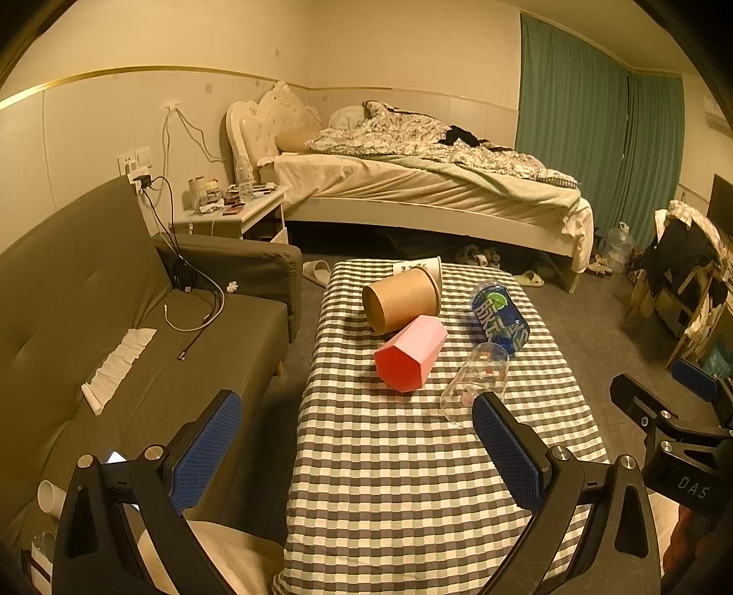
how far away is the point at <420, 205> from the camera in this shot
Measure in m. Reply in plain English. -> It's roughly 1.32 metres from the lens.
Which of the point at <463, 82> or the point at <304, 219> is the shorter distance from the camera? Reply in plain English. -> The closer one is the point at <304, 219>.
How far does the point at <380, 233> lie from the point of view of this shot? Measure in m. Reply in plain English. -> 1.82 metres from the camera.
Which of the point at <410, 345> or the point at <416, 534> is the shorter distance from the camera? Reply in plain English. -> That's the point at <416, 534>.
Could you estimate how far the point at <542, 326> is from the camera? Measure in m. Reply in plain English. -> The depth is 0.43 metres.
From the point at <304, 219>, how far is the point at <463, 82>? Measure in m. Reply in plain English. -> About 2.17 metres.
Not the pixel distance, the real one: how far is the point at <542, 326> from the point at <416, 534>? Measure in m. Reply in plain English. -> Approximately 0.41 metres.
